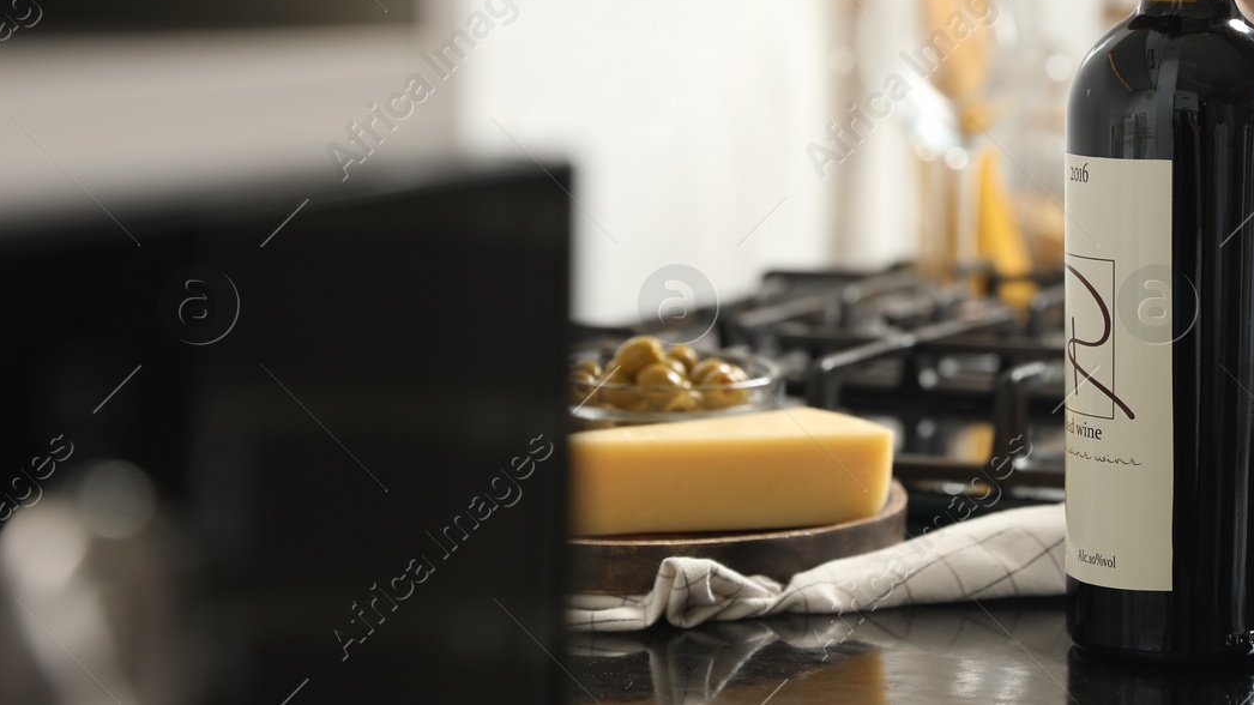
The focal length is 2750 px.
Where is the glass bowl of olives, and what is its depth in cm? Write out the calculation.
Location: (668, 384)
Opposite edges: (572, 385), (779, 381)
Span in the image = sqrt((779 - 572)^2 + (385 - 381)^2) = 207 px
True span ≈ 8.3 cm
Depth = focal length * true span / span in the image = 2750 * 8.3 / 207 = 110.3 cm
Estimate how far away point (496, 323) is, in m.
0.670
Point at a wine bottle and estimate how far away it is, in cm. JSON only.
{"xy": [1180, 276], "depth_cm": 92.4}
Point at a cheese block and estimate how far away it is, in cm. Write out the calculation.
Location: (729, 474)
Opposite edges: (572, 484), (890, 462)
Span in the image = sqrt((890 - 572)^2 + (484 - 462)^2) = 319 px
True span ≈ 12.1 cm
Depth = focal length * true span / span in the image = 2750 * 12.1 / 319 = 104.3 cm
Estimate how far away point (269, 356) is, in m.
0.629
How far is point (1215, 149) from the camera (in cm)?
92.1
